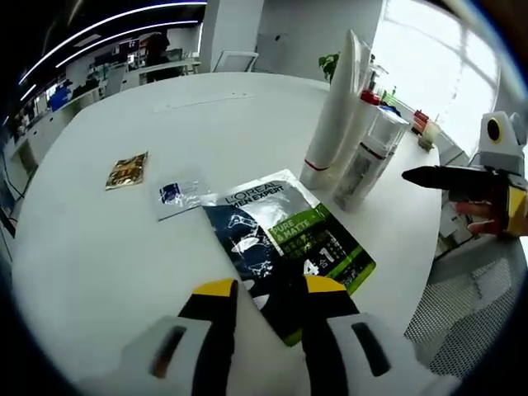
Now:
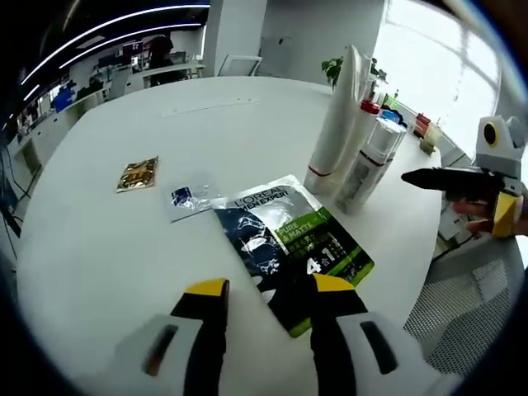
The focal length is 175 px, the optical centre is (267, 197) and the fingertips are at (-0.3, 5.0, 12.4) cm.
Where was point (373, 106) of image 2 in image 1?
[373, 97]
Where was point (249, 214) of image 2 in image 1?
[241, 211]
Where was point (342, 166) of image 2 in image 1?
[341, 159]
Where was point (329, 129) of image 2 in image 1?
[327, 119]
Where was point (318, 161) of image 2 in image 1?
[315, 154]
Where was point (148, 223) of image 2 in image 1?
[134, 222]
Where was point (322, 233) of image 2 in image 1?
[320, 232]
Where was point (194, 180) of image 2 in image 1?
[183, 175]
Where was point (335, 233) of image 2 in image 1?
[333, 231]
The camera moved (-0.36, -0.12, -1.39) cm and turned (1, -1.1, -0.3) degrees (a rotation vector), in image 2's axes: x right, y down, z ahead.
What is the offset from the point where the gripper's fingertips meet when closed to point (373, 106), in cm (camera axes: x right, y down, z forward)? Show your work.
In image 1: (373, 97)
Lens distortion: too large to triangulate
Depth ≈ 15.9 cm
Right of the camera ≈ 12.6 cm
Down from the camera ≈ -10.8 cm
From the fingertips = (right, down, depth) − fingertips = (12.6, -10.8, 15.9) − (-0.3, 5.0, 12.4) = (12.9, -15.8, 3.5) cm
Would closing now pinch that exact spot? no
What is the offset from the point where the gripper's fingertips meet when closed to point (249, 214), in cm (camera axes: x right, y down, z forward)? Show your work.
In image 1: (241, 211)
Lens distortion: small
With the camera's turn undone = (241, 211) rotated by (-1, 1.1, 0.3) degrees = (244, 214)
Parallax in x = 244 − 249 = -5 px, too small to triangulate
Depth ≈ 18.4 cm
Right of the camera = (x − centre x) × depth ÷ focal length = (249 − 267) × 18.4 ÷ 175 = -1.9 cm
Down from the camera = (y − centre y) × depth ÷ focal length = (214 − 197) × 18.4 ÷ 175 = 1.8 cm
From the fingertips = (right, down, depth) − fingertips = (-1.9, 1.8, 18.4) − (-0.3, 5.0, 12.4) = (-1.6, -3.2, 6.0) cm
Would closing now pinch that exact spot? no
